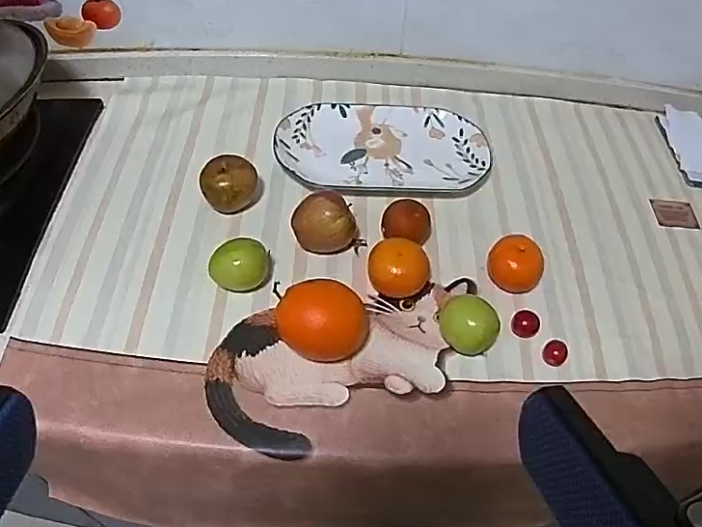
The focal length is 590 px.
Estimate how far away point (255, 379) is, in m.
0.541
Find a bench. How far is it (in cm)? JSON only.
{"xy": [637, 180], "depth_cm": 70.8}
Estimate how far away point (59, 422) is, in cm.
51.1
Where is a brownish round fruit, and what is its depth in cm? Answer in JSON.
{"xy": [324, 221], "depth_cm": 60.7}
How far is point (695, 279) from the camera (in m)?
0.594
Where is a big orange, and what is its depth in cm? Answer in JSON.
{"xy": [321, 320], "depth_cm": 51.7}
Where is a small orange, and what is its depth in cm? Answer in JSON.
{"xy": [398, 267], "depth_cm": 57.5}
